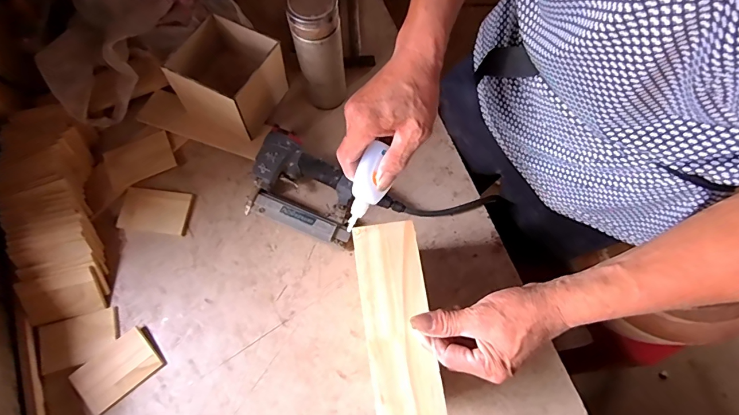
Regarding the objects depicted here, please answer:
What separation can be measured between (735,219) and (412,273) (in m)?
0.276

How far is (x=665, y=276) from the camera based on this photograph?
327 mm

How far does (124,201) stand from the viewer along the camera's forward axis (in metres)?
0.649

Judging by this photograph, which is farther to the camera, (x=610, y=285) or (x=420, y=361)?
(x=420, y=361)

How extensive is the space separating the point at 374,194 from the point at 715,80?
0.280 meters

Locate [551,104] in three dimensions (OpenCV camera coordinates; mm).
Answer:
(188, -107, 412)

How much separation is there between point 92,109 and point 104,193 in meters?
0.151

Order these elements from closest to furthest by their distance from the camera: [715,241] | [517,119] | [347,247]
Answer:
[715,241]
[517,119]
[347,247]

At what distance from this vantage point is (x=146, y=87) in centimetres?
69.7

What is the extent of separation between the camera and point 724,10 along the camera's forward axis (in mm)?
210

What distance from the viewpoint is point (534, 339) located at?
0.358m

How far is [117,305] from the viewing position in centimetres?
60.7

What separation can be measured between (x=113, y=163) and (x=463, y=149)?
1.911ft

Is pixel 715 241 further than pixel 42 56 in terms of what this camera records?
No

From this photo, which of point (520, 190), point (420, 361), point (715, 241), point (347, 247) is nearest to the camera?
point (715, 241)

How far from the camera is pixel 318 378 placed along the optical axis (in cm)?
57.4

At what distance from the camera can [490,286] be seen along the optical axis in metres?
0.615

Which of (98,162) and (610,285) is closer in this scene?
(610,285)

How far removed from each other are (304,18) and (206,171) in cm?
30.9

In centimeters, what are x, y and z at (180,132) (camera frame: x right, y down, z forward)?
(-32.3, -12.9, 68.0)

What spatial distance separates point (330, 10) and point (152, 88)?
0.386 m

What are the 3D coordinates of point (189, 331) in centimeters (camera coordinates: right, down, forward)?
(-26.8, 18.5, 59.3)

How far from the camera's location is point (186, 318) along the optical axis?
0.601 m
